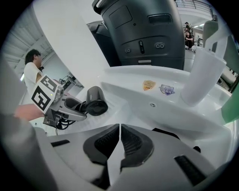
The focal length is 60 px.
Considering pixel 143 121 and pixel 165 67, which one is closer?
pixel 165 67

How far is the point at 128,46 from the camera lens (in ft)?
1.090

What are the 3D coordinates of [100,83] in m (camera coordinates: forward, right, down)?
(0.309, -0.110, -0.067)

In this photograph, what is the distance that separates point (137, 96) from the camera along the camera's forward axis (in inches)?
6.98

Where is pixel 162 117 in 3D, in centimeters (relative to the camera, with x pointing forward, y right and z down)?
(15.0, 13.4, 7.2)

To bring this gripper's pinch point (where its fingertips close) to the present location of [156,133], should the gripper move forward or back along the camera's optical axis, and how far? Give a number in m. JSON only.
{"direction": "back", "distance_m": 0.049}

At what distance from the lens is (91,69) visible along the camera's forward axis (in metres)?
0.315

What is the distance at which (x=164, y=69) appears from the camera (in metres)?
0.139

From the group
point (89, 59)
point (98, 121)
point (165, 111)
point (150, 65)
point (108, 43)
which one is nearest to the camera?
point (165, 111)

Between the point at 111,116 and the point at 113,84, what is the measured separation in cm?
13.0

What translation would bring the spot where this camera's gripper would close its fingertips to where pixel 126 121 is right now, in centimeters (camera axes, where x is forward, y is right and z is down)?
(12.8, 3.2, 6.2)

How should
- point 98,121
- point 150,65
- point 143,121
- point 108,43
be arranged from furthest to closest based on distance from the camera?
point 108,43
point 150,65
point 143,121
point 98,121

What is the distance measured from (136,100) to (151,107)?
2.09 inches

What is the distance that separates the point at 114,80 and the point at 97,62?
205 millimetres

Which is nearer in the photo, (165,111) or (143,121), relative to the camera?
(165,111)

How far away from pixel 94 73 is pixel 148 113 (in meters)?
0.374

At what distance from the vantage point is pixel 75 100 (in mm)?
200

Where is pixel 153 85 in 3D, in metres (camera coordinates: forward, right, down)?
(0.154, 0.101, -0.032)

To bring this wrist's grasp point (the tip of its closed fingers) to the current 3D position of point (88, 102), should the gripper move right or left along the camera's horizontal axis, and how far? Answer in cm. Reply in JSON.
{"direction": "left", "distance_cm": 8.7}

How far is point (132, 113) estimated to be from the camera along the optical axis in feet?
0.818

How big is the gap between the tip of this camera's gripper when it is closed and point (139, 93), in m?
0.104

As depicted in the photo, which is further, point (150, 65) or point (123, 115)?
point (150, 65)

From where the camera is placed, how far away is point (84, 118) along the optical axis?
167 mm

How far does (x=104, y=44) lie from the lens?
42.9cm

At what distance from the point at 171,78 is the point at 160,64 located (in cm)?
27.1

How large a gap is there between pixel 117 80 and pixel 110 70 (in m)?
0.122

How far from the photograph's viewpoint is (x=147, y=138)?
0.165 feet
